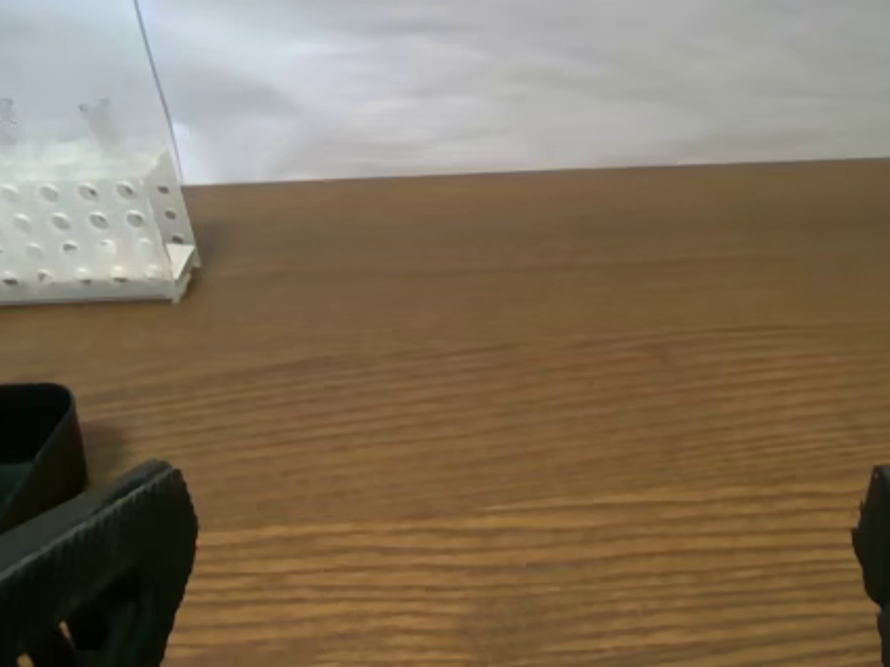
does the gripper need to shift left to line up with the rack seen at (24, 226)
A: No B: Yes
B
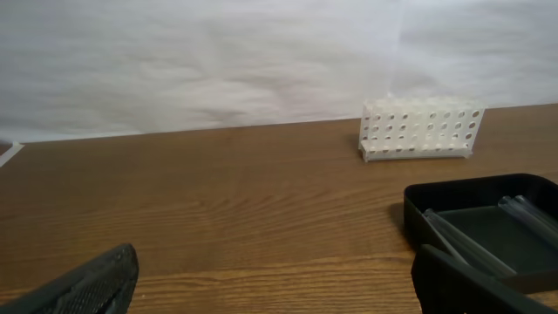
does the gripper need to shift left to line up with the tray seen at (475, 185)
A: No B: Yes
A
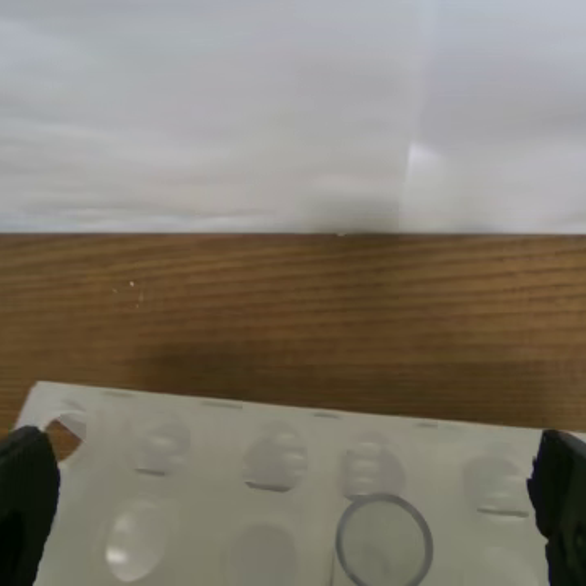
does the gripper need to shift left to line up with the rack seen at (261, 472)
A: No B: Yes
B
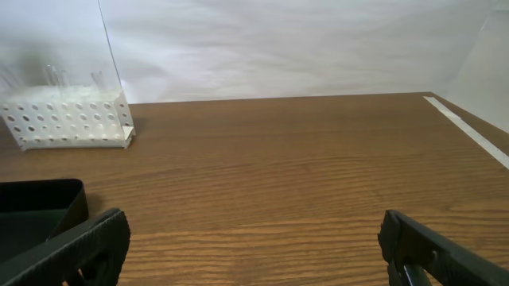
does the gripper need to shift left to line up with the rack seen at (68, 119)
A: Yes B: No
A
